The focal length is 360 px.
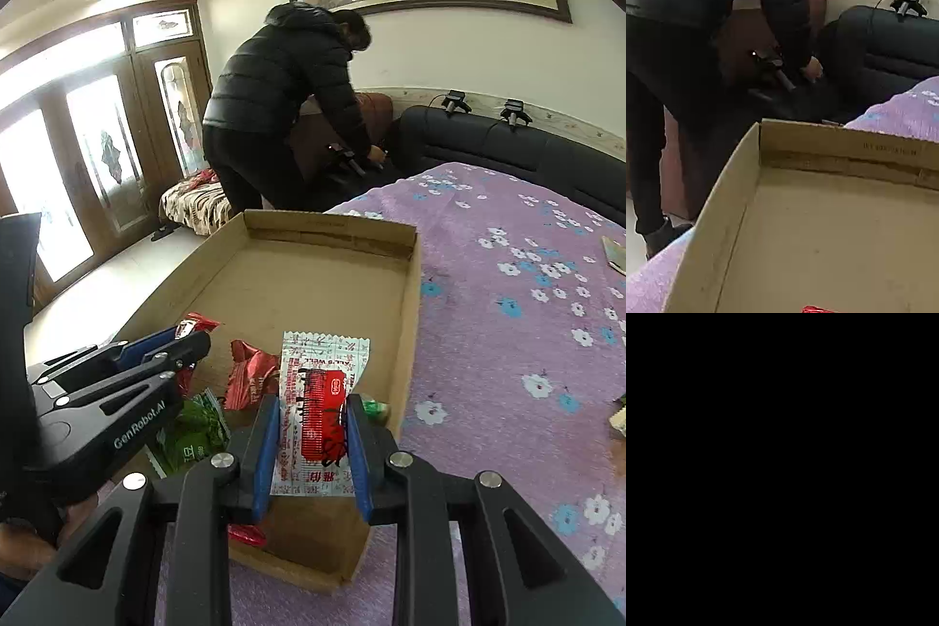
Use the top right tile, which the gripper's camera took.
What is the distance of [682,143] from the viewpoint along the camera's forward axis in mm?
1299

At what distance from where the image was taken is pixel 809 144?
0.901 ft

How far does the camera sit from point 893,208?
24.2cm

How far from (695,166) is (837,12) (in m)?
1.104

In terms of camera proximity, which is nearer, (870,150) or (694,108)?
(870,150)

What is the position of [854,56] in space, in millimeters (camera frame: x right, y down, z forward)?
(308, -465, 1592)

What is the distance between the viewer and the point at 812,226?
0.218 m

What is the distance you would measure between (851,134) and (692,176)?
116.0 cm

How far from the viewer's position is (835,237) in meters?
0.210

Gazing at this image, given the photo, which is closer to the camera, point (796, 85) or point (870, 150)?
point (870, 150)

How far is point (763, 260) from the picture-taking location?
0.621ft

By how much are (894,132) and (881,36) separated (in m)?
1.286

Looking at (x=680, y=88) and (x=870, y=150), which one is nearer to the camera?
(x=870, y=150)

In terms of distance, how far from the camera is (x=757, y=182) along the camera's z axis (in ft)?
0.853

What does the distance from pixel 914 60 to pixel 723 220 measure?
1.471m

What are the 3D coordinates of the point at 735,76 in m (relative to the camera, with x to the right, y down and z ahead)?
(-0.177, -0.305, 1.333)

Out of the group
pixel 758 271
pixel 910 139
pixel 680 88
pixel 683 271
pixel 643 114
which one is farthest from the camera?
pixel 643 114

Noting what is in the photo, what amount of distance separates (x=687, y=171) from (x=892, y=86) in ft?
2.924

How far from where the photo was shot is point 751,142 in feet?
0.842

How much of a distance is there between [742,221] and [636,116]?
38.86 inches

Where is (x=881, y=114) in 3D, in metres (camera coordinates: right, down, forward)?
(0.115, -0.053, 0.426)

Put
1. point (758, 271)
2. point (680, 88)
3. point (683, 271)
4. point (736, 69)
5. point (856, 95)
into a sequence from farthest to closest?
point (856, 95) > point (736, 69) > point (680, 88) > point (758, 271) > point (683, 271)

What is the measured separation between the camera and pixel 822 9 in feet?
5.877
